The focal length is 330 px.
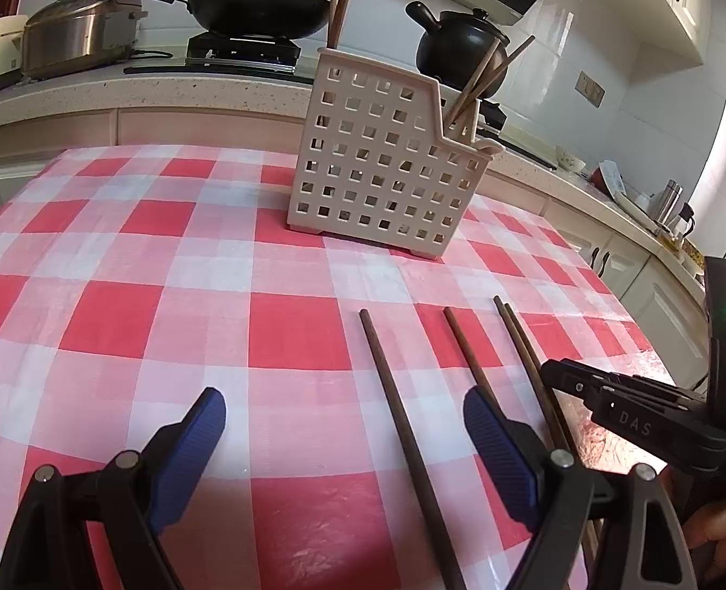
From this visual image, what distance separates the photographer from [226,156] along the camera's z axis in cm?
36.0

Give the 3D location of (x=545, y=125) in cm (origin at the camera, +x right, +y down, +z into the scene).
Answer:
(71.8, -66.1, 102.8)

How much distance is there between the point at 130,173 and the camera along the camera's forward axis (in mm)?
276

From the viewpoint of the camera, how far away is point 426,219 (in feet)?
0.88

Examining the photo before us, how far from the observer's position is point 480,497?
13.7 cm

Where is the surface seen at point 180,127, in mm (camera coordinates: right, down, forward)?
(-234, -221, 344)

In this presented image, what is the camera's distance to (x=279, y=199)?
30.3 centimetres

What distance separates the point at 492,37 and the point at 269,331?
750 millimetres

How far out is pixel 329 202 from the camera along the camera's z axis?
0.25m

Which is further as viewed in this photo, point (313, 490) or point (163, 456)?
point (313, 490)

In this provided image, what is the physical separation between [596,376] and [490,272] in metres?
0.17

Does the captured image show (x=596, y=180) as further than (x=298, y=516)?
Yes

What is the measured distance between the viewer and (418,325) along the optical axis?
22.2cm

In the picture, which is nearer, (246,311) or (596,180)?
(246,311)

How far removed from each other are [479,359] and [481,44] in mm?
673

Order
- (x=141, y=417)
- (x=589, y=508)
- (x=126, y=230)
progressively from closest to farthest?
(x=589, y=508), (x=141, y=417), (x=126, y=230)

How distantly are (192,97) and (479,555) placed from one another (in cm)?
49.1

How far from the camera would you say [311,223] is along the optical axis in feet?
0.87

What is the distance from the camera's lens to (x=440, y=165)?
235 mm

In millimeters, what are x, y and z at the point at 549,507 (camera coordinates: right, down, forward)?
(43, 48, 55)

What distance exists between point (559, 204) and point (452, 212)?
0.45 meters

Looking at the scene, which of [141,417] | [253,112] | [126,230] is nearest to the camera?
[141,417]

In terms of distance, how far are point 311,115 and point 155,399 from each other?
199 mm
